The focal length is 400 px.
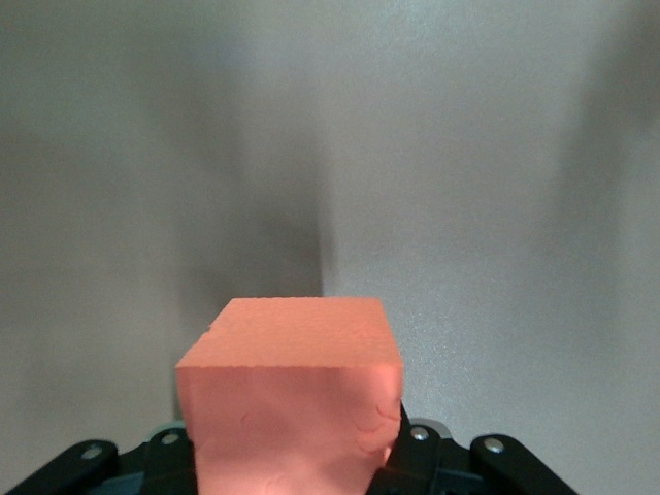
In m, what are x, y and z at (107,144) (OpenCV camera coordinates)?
(-0.126, -0.058, 0.222)

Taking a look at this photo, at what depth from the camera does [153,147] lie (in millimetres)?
223

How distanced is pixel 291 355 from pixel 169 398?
0.153 metres

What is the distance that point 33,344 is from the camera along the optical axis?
0.738 ft

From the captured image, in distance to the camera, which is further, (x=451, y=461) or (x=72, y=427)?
(x=72, y=427)

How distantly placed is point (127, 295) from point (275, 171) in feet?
0.363

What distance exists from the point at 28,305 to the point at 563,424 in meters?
0.328

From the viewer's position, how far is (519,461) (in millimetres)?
99

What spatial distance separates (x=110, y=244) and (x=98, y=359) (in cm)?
6.6

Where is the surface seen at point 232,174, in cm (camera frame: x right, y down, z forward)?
(-5.7, -4.2, 22.7)

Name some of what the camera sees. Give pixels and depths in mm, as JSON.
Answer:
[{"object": "orange cube", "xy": [290, 396], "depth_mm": 109}]

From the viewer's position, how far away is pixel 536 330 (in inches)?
9.59

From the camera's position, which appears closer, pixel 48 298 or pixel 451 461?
pixel 451 461

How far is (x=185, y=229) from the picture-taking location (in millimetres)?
227

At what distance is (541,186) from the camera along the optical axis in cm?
23.8

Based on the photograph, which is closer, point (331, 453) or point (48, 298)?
point (331, 453)

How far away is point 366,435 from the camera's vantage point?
11.1 centimetres

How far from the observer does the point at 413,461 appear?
100 mm
